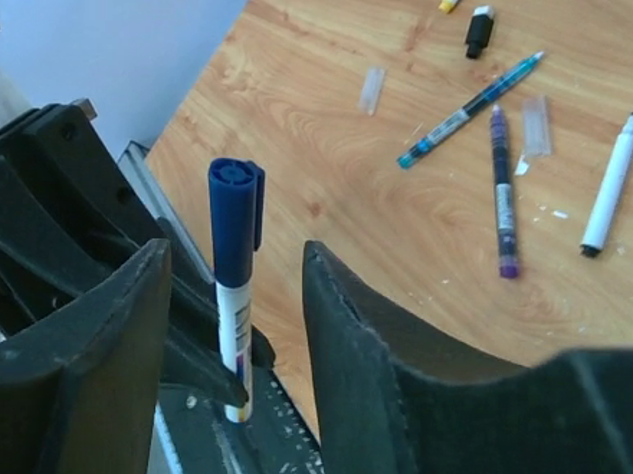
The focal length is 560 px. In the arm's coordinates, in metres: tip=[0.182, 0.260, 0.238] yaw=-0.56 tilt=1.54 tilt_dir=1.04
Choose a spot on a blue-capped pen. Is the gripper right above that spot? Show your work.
Blue-capped pen: at (236, 181)
Going straight down, the gripper lands at: (230, 257)
Offset right in the picture ≈ 0.024 m
Offset up in the picture ≈ 0.002 m
Picture right, in the arm's axes = (cos(yaw), sin(yaw)) = (cos(-0.56), sin(-0.56)) = (0.847, -0.531)
Picture up, in the arm's axes = (-sin(yaw), cos(yaw)) = (0.531, 0.847)
Move = offset right × picture right + offset up × picture up = 0.024 × (0.847, -0.531) + 0.002 × (0.531, 0.847) = (0.021, -0.011) m
New position = tip + move = (0.182, 0.260) + (0.021, -0.011) = (0.203, 0.249) m
Length of the move = √(0.021² + (-0.011)²) = 0.024 m
Lined up (within 0.02 m)? 0.024 ≥ 0.02, so no
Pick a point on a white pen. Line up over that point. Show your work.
White pen: at (607, 198)
Going straight down, the gripper lands at: (230, 257)
Offset right in the picture ≈ 0.063 m
Offset up in the picture ≈ 0.096 m
Picture right, in the arm's axes = (cos(yaw), sin(yaw)) = (cos(-0.56), sin(-0.56)) = (0.847, -0.531)
Picture up, in the arm's axes = (-sin(yaw), cos(yaw)) = (0.531, 0.847)
Move = offset right × picture right + offset up × picture up = 0.063 × (0.847, -0.531) + 0.096 × (0.531, 0.847) = (0.104, 0.048) m
New position = tip + move = (0.182, 0.260) + (0.104, 0.048) = (0.286, 0.308) m
Length of the move = √(0.104² + 0.048²) = 0.115 m
Already lined up (within 0.02 m)? 0.115 ≥ 0.02, so no
